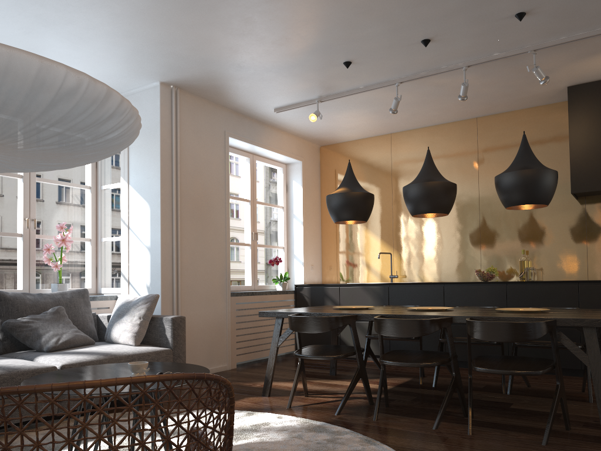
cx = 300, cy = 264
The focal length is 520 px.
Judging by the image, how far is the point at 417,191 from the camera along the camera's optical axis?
3.89m

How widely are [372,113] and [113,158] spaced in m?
48.6

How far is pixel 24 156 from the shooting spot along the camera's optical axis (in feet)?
7.09

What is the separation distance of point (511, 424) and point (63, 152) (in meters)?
2.93

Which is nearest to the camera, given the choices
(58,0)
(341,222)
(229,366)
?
(58,0)

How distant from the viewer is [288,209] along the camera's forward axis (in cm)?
689

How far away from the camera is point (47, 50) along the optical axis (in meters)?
4.15

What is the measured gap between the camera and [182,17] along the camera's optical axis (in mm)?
3671

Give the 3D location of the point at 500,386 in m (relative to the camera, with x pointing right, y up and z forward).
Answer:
(1.69, -1.04, 4.40)

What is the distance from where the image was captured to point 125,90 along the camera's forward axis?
198 inches

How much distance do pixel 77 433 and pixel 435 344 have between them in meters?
4.89

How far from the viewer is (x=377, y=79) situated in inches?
191

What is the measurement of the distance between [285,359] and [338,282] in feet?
4.52

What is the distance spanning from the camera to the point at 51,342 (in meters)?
3.74

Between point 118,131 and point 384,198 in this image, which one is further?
point 384,198

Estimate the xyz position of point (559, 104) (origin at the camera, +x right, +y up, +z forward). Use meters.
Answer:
(2.76, 1.71, 5.53)

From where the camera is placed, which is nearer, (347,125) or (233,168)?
(347,125)

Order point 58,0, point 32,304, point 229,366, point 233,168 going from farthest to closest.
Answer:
point 233,168 → point 229,366 → point 32,304 → point 58,0

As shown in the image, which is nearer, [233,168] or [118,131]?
[118,131]

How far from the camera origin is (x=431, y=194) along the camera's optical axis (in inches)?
151

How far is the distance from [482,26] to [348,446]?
3.13 meters

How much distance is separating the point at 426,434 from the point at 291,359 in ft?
10.6

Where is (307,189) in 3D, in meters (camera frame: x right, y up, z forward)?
(0.09, 0.99, 6.89)
